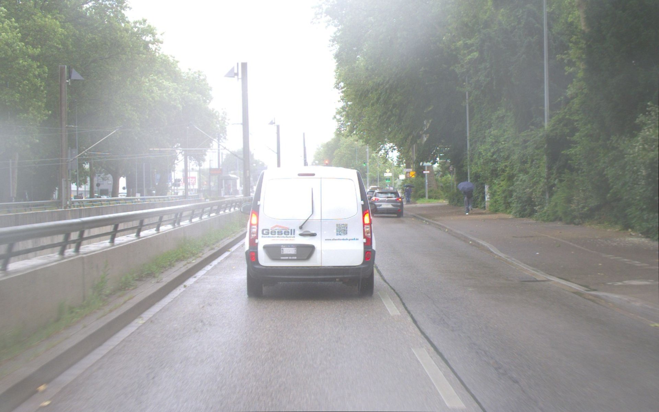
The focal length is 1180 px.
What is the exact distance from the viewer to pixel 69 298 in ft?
39.2

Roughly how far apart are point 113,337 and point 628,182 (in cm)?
2241

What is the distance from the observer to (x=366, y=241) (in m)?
15.0

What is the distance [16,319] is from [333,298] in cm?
664

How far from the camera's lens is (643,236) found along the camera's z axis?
1213 inches

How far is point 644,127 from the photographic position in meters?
32.6

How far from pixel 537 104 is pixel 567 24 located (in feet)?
12.2

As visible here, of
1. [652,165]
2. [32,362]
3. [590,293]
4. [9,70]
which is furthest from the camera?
[9,70]

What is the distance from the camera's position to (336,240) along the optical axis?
15.0 m

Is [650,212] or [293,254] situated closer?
[293,254]

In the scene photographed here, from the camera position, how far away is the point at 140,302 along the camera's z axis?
1415cm

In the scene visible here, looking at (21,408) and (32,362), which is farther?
(32,362)

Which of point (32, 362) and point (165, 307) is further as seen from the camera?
point (165, 307)

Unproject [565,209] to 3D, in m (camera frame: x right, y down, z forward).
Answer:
(8.45, 0.28, 41.81)

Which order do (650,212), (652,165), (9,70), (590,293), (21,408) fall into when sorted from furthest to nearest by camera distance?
(9,70) > (650,212) > (652,165) > (590,293) > (21,408)

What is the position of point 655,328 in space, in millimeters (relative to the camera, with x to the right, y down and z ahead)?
(3647, 1396, 13069)

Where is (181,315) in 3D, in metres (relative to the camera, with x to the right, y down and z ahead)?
(-1.80, 1.40, 14.53)

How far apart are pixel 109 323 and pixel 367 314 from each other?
11.9ft

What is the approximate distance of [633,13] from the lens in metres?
30.9

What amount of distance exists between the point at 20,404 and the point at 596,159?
3241cm

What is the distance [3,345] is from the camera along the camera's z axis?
30.8ft

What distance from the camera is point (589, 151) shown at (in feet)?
128

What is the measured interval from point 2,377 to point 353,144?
24.6ft
